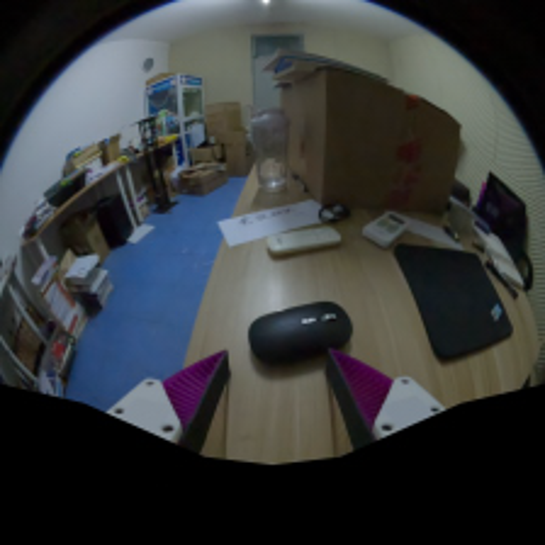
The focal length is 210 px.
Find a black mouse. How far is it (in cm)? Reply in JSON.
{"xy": [288, 336], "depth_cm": 18.1}
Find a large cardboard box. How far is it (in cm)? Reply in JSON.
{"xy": [354, 139], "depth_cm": 32.3}
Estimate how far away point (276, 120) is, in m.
0.373
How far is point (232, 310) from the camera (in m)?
0.241
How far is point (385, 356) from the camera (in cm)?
18.8
